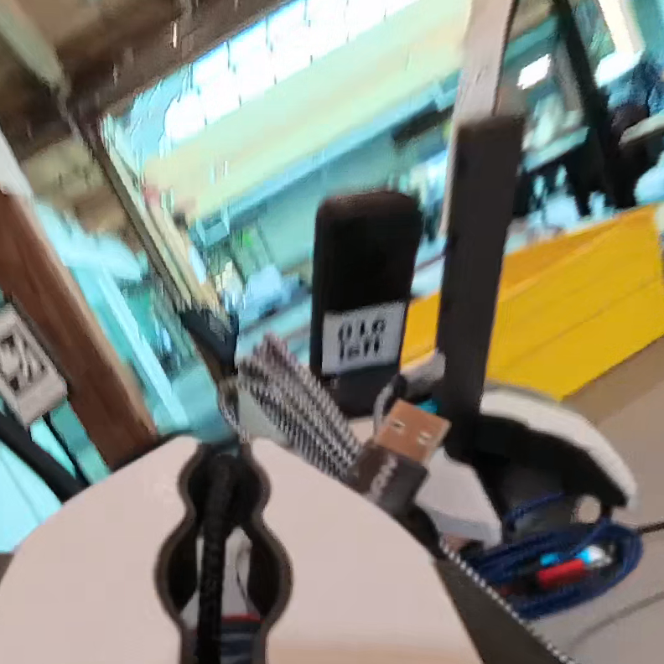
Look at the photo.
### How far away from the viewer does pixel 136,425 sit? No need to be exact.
197 cm

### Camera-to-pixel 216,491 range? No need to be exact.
12 cm

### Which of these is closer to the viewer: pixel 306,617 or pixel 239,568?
Pixel 306,617

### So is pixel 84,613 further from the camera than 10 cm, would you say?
Nope

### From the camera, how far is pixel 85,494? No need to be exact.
10 cm

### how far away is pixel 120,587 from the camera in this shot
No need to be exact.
8 cm

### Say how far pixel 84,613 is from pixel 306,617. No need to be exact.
3 cm

